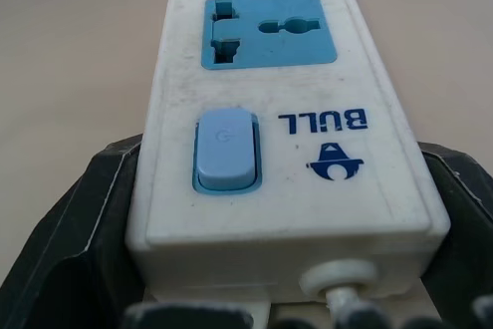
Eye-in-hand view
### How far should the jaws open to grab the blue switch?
The real width of the blue switch is roughly 11 mm.

